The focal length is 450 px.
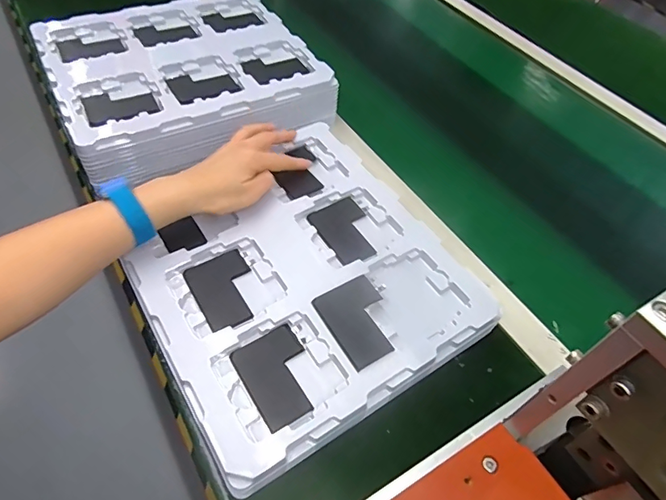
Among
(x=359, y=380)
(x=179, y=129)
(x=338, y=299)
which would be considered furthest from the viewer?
(x=179, y=129)

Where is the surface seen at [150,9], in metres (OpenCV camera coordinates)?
(-0.261, -0.344, 0.645)

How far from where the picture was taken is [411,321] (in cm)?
41.3

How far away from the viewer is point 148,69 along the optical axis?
0.557 meters

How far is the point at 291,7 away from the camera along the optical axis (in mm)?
1548

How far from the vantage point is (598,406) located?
0.691 ft

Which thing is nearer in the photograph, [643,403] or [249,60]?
[643,403]

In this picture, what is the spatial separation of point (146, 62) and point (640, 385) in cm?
60.1

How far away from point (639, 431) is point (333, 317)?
24.4 cm

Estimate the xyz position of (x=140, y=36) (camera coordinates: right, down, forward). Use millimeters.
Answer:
(-260, -288, 605)

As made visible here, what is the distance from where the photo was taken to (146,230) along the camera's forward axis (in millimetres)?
403

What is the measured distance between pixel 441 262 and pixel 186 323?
247 mm

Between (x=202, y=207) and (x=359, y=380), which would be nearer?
(x=359, y=380)

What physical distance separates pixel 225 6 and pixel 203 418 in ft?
1.984

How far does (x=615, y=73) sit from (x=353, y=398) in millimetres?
933

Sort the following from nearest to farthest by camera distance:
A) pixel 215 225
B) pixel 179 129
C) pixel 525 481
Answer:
pixel 525 481 < pixel 215 225 < pixel 179 129

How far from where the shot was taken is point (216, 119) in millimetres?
521

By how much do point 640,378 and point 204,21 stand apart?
0.681m

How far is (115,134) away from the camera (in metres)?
0.478

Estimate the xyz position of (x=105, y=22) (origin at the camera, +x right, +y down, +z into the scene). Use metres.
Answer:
(-0.313, -0.313, 0.617)

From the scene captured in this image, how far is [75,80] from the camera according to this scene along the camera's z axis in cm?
53.5

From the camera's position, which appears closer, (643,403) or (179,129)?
(643,403)

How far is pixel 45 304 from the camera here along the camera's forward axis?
1.178ft
